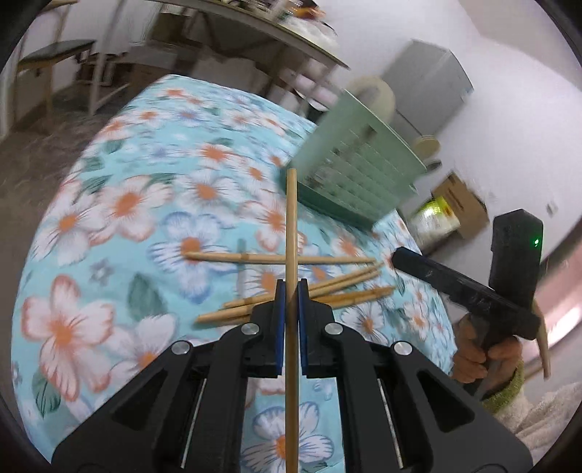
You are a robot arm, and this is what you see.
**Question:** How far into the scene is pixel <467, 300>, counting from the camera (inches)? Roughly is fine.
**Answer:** 5 inches

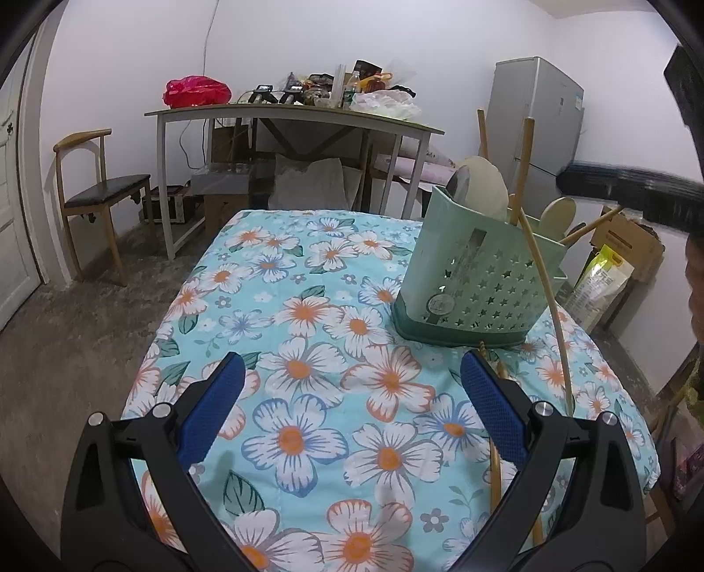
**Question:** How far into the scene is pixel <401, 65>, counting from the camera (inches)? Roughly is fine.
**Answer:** 58 inches

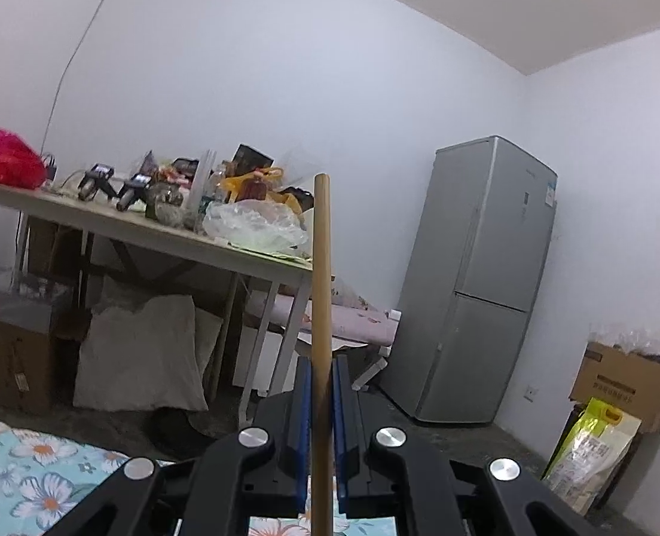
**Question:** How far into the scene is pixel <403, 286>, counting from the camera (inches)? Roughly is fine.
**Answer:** 91 inches

